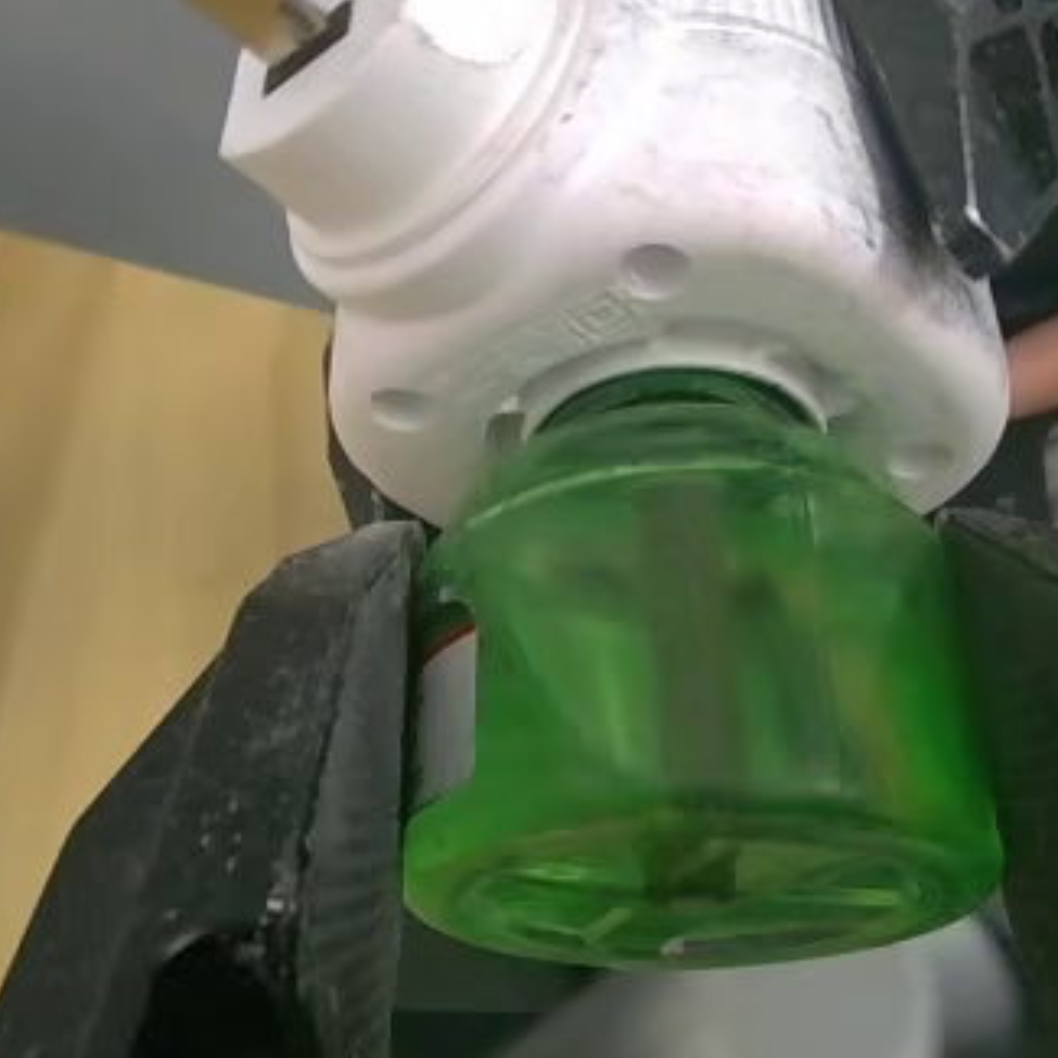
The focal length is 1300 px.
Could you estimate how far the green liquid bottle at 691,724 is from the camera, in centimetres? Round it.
8
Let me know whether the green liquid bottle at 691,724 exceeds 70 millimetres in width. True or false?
False.
